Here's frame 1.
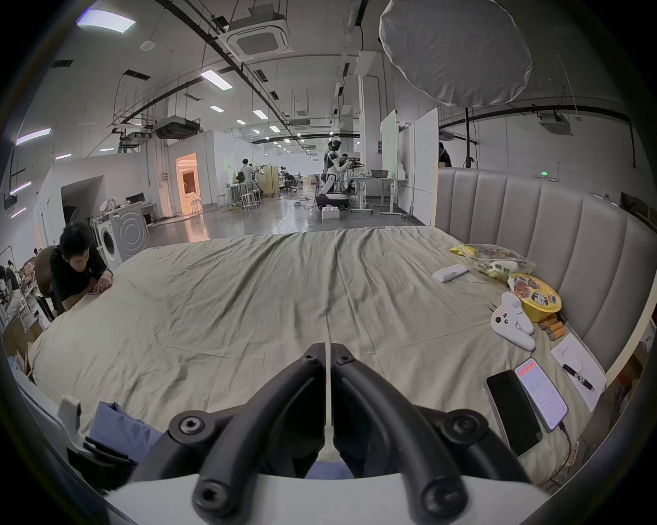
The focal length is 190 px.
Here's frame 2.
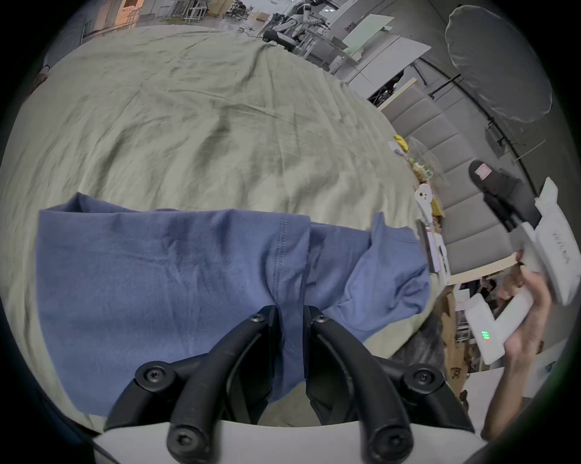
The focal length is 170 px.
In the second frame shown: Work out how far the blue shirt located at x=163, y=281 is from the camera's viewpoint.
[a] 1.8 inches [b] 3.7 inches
b

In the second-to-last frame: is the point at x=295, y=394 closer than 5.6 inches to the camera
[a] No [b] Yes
b

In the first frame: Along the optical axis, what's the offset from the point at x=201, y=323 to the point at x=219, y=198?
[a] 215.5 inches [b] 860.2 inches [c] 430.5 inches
a

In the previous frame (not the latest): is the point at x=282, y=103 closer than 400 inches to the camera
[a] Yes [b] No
a

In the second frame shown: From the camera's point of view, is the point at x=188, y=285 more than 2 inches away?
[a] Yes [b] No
a

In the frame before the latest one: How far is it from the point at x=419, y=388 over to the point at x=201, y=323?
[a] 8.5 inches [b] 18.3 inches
b

